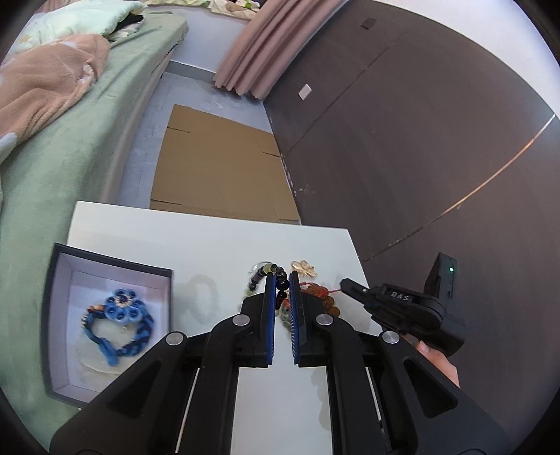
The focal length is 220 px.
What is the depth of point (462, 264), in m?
0.465
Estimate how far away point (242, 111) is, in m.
1.340
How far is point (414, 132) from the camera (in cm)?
61.8
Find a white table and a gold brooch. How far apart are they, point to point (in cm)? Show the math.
White table: pixel (210, 245), depth ≈ 24.2 cm
Gold brooch: pixel (304, 268), depth ≈ 30.1 cm
Difference across the image ≈ 12.1 cm
Depth difference = 30.1 - 24.2 = 5.9 cm
Straight-line distance = sqrt(difference across the image^2 + depth difference^2) = sqrt(12.1^2 + 5.9^2) = 13.5 cm
